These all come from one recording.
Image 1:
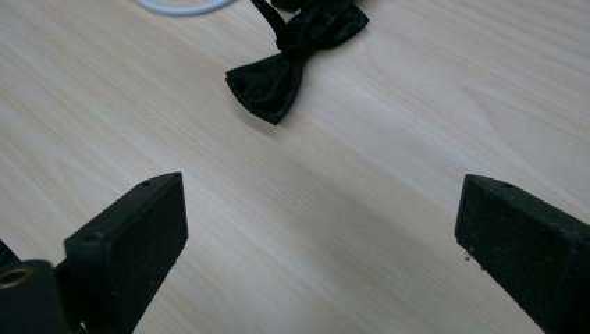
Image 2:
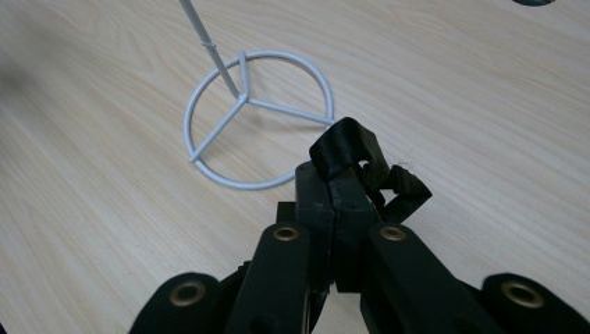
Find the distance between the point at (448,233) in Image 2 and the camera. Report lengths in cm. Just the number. 21.5
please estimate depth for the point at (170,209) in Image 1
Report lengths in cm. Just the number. 8.3
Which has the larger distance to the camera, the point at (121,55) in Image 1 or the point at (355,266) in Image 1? point at (121,55) in Image 1
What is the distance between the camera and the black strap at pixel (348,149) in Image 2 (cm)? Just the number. 9.4
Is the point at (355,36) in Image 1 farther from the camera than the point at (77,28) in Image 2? no
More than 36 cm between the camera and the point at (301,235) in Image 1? no
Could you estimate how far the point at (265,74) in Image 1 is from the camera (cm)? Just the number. 18.8
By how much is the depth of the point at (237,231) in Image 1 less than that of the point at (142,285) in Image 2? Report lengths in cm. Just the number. 4.9
